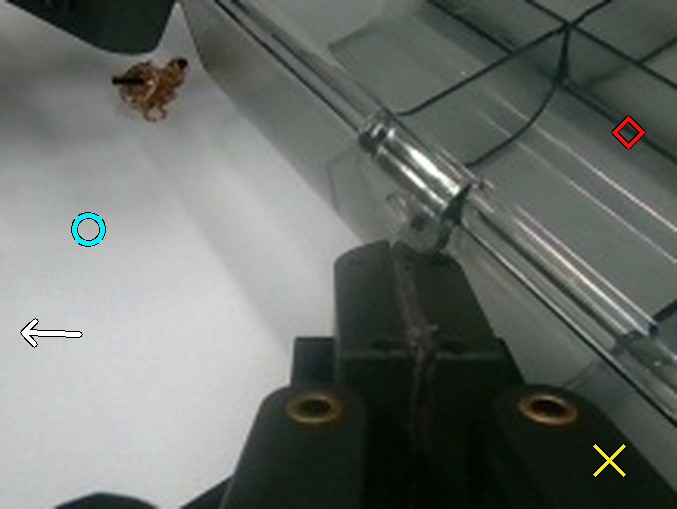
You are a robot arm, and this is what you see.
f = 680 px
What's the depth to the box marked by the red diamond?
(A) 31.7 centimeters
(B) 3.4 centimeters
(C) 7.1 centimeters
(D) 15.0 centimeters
D
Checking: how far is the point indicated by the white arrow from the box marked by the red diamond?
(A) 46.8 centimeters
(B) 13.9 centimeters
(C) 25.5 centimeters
B
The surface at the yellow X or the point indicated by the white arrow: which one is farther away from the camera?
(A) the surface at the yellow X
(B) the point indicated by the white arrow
B
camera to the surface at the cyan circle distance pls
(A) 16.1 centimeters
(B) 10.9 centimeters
A
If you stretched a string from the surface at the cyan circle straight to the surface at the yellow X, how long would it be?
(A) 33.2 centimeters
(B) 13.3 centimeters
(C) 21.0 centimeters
B
